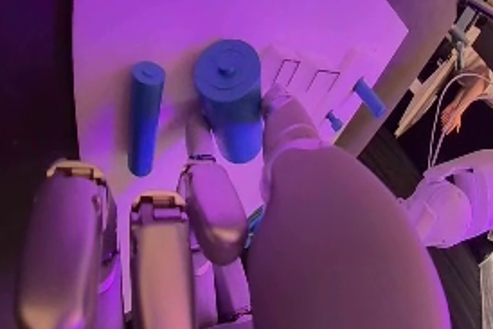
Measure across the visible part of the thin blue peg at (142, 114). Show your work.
Actual span ≈ 4.7 cm
Edges: (136, 174), (149, 62)
Span in pixels = √((149 − 136)² + (174 − 62)²) = 113 px
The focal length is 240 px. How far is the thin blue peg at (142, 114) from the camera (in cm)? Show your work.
Depth = focal length × actual span / span in pixels = 240 × 4.7 / 113 = 10.0 cm
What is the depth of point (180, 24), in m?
0.10
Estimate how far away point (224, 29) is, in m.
0.11
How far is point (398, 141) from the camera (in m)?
2.51
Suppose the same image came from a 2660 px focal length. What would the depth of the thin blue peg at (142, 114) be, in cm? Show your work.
Depth = focal length × actual span / span in pixels = 2660 × 4.7 / 113 = 110.6 cm
